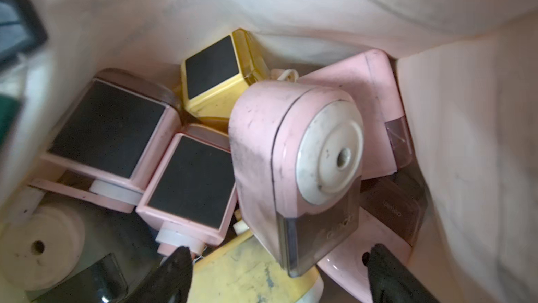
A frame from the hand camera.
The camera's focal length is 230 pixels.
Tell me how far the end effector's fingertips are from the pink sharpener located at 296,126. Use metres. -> 0.051 m
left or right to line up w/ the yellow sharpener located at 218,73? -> left
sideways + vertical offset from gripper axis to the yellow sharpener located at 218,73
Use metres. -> left by 0.042 m, up by 0.050 m
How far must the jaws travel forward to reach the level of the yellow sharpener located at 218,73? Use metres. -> 0.084 m
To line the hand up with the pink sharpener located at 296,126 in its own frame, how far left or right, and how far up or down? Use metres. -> right by 0.005 m, up by 0.048 m
